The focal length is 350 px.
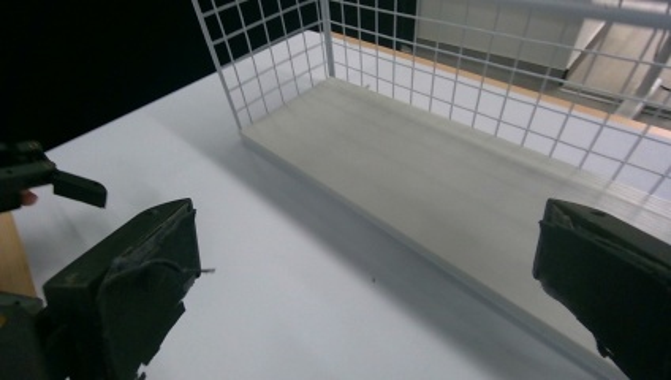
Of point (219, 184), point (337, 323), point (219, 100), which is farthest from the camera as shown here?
point (219, 100)

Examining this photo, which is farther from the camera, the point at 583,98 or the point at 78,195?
the point at 583,98

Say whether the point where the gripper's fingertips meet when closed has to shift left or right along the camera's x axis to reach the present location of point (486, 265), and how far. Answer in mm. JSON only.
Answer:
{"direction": "right", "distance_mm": 99}

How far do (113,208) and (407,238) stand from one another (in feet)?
0.967

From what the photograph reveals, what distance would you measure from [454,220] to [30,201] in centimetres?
32.9

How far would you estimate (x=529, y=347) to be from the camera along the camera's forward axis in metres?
0.218

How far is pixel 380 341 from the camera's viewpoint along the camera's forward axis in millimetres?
232

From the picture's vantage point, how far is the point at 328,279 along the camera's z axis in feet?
0.881

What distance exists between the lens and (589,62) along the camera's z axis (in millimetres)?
1601

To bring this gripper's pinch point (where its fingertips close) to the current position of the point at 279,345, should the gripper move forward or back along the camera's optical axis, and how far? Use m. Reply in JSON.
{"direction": "forward", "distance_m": 0.125}

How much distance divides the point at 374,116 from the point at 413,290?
20.5 centimetres

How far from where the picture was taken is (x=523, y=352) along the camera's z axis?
21.7 centimetres

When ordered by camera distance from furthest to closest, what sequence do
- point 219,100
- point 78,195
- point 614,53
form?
1. point 614,53
2. point 219,100
3. point 78,195

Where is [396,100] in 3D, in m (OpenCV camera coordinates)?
(0.072, -0.104, 0.403)

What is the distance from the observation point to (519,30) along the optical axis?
4.865 ft

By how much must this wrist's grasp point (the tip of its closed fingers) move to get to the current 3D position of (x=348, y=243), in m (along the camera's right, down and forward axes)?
(0.003, 0.038, 0.177)

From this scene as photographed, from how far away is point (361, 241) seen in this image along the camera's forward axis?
290 mm

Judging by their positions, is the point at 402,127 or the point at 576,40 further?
the point at 576,40

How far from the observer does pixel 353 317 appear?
24.5 centimetres

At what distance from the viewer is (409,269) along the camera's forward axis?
266mm

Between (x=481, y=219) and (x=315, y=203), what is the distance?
0.476 feet

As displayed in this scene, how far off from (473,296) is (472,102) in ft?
0.842

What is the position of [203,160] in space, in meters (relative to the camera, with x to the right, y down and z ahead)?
(-0.149, -0.033, 0.388)

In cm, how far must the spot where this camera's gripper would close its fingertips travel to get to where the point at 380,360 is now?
15.4

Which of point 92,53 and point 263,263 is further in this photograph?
point 92,53

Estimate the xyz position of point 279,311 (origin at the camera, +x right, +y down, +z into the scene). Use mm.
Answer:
(-41, 90, 255)

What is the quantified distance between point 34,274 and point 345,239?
276 millimetres
